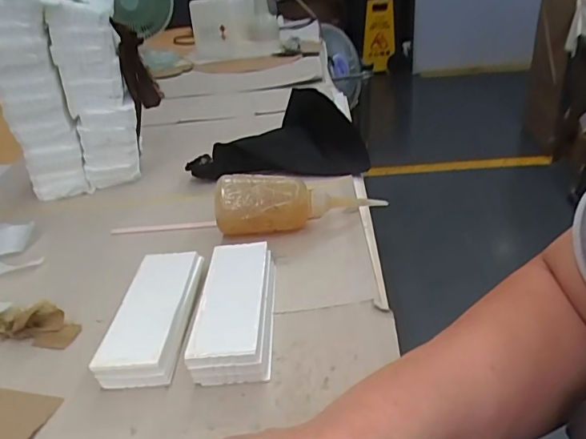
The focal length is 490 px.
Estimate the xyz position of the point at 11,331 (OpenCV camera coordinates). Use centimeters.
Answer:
(-24.6, 9.8, 43.0)

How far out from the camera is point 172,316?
42.0 cm

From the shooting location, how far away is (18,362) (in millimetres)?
409

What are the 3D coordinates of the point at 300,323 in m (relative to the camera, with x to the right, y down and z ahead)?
(0.006, 0.088, 0.416)

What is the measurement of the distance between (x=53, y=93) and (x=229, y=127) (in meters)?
0.423

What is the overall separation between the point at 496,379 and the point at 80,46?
587 mm

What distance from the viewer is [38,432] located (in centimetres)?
34.3

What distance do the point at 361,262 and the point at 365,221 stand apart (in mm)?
83

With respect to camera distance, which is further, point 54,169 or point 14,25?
point 54,169

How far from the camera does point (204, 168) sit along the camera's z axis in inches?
27.20

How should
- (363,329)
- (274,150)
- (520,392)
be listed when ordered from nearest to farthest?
(520,392) < (363,329) < (274,150)

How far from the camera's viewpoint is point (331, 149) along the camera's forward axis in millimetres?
810

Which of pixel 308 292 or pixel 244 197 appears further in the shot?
pixel 244 197

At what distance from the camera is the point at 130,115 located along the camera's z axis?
0.670 m

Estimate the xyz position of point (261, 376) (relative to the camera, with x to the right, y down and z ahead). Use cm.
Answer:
(-2.3, 11.7, 36.5)

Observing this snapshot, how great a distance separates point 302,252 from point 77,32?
1.257ft

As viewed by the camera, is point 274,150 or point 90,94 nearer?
point 90,94

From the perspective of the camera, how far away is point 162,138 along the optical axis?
3.261 ft

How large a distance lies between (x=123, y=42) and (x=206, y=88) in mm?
497

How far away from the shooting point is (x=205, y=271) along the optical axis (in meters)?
0.498

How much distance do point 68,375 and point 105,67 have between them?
1.345 ft

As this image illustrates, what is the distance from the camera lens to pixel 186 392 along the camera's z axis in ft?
1.196

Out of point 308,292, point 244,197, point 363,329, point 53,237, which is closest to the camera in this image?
point 363,329
